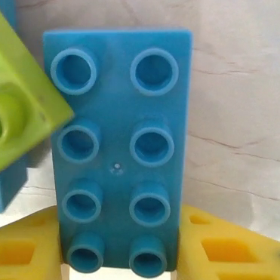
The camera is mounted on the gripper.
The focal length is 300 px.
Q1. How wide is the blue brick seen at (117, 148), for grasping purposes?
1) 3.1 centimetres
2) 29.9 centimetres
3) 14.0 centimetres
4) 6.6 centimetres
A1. 1

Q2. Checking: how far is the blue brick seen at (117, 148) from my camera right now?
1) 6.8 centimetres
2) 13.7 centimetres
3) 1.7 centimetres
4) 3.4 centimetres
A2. 1

